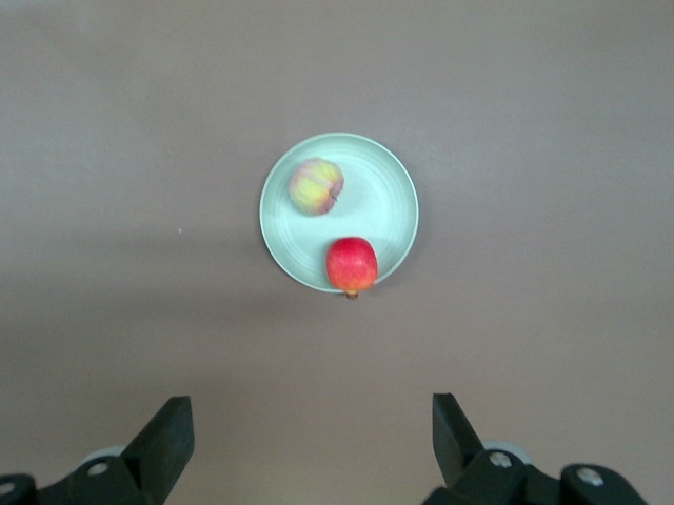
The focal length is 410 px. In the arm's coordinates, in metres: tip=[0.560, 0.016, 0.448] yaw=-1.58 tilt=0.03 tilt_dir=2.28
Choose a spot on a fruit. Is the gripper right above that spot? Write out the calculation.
Fruit: at (350, 258)
Where the gripper would land: (334, 259)
Offset right in the picture ≈ 0.021 m
Offset up in the picture ≈ 0.002 m
Picture right, in the arm's axes = (cos(yaw), sin(yaw)) = (cos(-1.58), sin(-1.58)) = (-0.009, -1.000)
Picture up, in the arm's axes = (-sin(yaw), cos(yaw)) = (1.000, -0.009)
Move = offset right * picture right + offset up * picture up = 0.021 * (-0.009, -1.000) + 0.002 * (1.000, -0.009) = (0.002, -0.021) m
New position = tip + move = (0.560, 0.016) + (0.002, -0.021) = (0.562, -0.005) m
Length of the move = sqrt(0.002^2 + (-0.021)^2) = 0.021 m
Lined up (within 0.02 m)? 0.021 >= 0.02, so no
